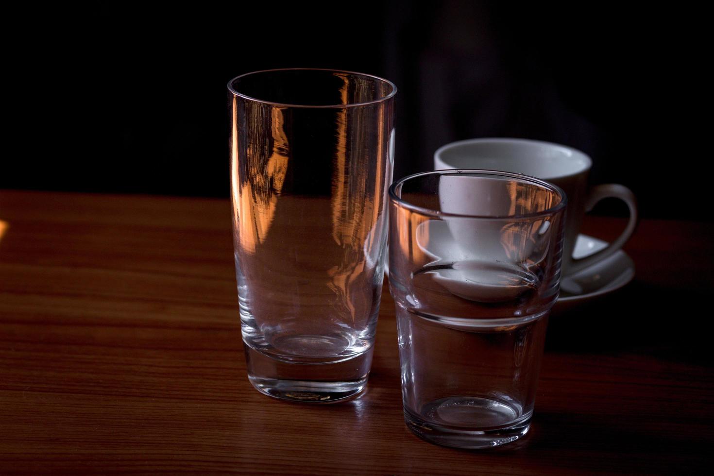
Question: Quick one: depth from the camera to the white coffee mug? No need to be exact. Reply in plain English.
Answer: 0.67 m or so.

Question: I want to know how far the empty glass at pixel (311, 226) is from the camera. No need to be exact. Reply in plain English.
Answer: That's 0.46 m.

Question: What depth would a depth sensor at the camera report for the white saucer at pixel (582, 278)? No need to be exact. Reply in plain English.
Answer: Its depth is about 0.63 m.

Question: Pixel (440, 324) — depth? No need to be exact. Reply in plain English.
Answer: Maybe 0.45 m.

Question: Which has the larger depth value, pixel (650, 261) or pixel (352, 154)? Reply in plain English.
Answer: pixel (650, 261)

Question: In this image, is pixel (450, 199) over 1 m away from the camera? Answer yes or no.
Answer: no

